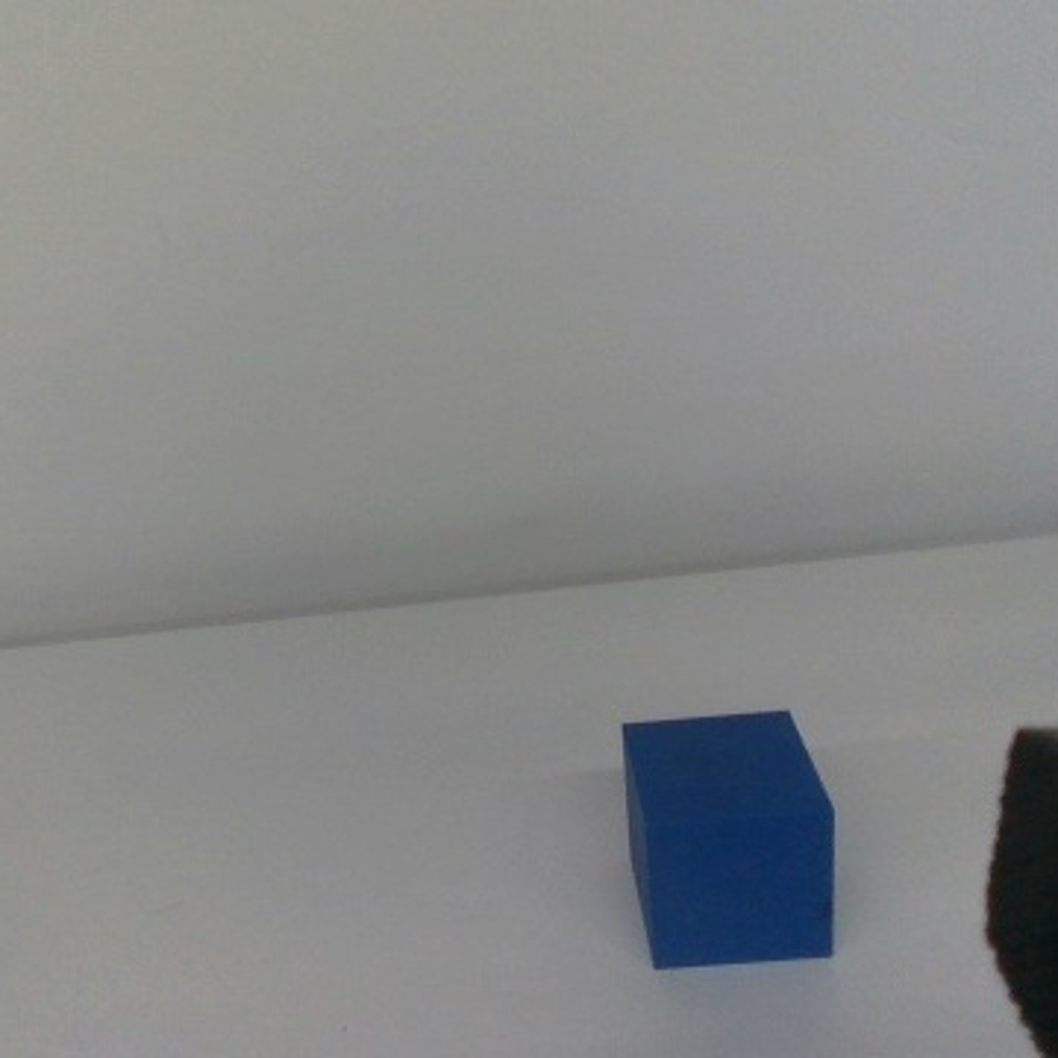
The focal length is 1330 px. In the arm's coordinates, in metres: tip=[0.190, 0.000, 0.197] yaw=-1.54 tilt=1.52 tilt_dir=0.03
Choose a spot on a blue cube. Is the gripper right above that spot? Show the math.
Blue cube: pixel (730, 839)
Going straight down, the gripper lands: below the image
Offset right in the image ~ 0.067 m
Offset up in the image ~ 0.189 m
Image right, in the arm's axes = (cos(yaw), sin(yaw)) = (cos(-1.54), sin(-1.54)) = (0.031, -1.000)
Image up, in the arm's axes = (-sin(yaw), cos(yaw)) = (1.000, 0.031)
Move = offset right * image right + offset up * image up = 0.067 * (0.031, -1.000) + 0.189 * (1.000, 0.031) = (0.191, -0.061) m
New position = tip + move = (0.190, 0.000) + (0.191, -0.061) = (0.381, -0.061) m
Length of the move = sqrt(0.191**2 + (-0.061)**2) = 0.201 m
Lined up (within 0.02 m)? 0.201 >= 0.02, so no
